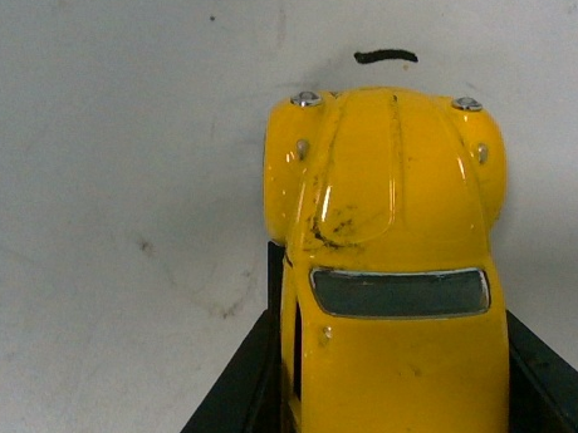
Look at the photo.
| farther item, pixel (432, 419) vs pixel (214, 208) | Pixel (214, 208) |
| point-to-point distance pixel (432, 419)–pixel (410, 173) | 1.5 inches |
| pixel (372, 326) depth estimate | 2.9 inches |
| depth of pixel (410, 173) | 3.3 inches |
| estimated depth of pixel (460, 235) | 3.3 inches |
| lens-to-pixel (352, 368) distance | 2.9 inches |
